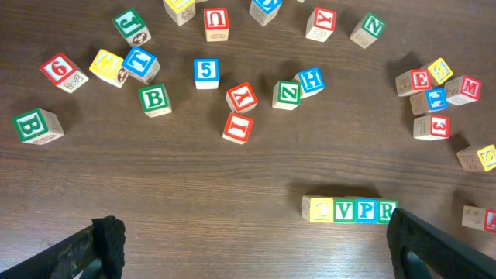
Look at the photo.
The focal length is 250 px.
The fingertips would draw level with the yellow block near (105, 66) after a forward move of two hundred thirty-six millimetres.
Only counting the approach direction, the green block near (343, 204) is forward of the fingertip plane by one hundred eighty millimetres.
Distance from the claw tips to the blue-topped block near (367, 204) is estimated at two hundred eighty millimetres.
